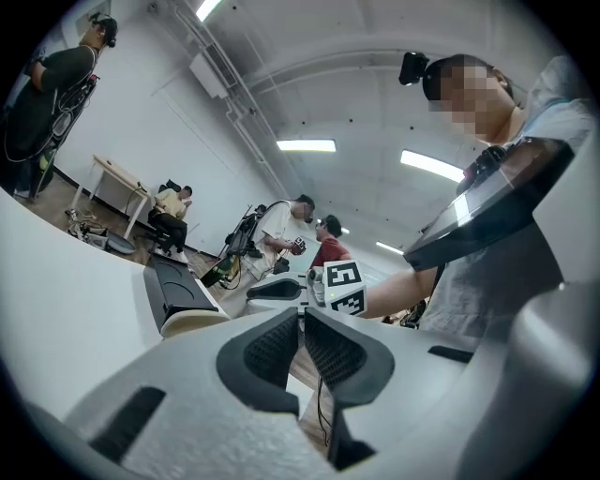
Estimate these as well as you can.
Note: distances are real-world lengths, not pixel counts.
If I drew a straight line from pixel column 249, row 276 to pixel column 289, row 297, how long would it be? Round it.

approx 91 centimeters

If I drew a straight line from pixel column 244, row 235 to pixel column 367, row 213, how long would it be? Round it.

approx 420 centimeters

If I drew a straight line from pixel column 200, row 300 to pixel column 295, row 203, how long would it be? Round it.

approx 113 centimeters

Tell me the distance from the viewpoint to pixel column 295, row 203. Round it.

The camera is 130 centimeters from pixel column 295, row 203.

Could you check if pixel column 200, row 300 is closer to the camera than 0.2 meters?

no

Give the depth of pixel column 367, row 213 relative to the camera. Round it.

About 427 centimeters.

